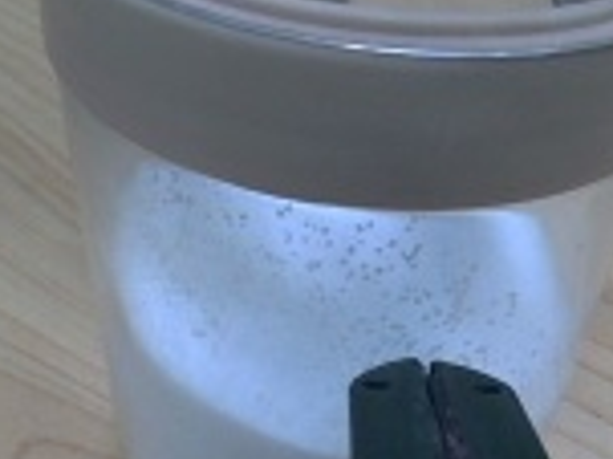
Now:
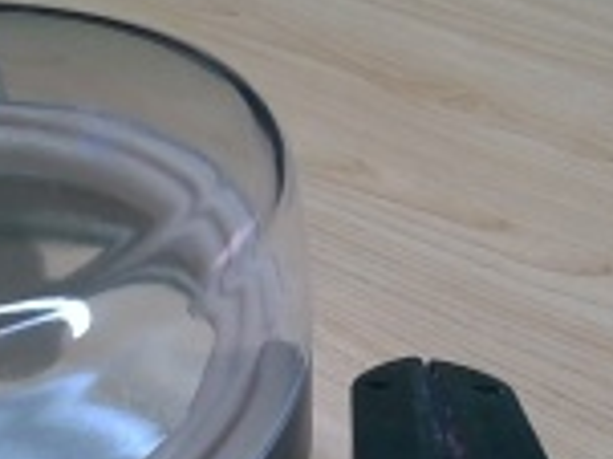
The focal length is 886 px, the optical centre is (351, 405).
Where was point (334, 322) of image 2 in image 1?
hidden
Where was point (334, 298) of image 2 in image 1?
hidden
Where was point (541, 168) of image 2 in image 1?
out of view
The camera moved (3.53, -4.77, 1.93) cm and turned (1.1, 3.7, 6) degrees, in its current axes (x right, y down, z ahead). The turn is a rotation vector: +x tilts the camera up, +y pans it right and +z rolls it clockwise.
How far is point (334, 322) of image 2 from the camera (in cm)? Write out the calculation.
Match in image 1: hidden, so can't triangulate
Depth by eye ≈ 22.4 cm
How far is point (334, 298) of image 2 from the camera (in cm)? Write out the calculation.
Match in image 1: hidden, so can't triangulate
Depth by eye ≈ 23.1 cm
